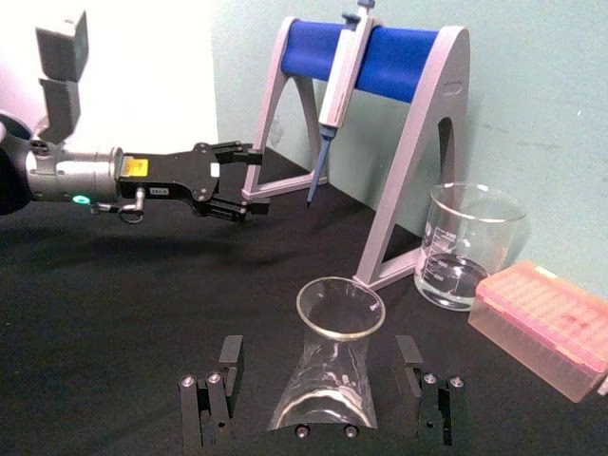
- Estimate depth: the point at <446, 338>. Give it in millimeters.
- 374 mm.
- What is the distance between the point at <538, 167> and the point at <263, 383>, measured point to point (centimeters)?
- 34.8 cm.
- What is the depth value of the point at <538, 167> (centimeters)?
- 38.7 cm.
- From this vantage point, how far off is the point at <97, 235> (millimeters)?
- 510 mm.
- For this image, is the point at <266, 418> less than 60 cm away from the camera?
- Yes.
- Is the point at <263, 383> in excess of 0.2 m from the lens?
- Yes.
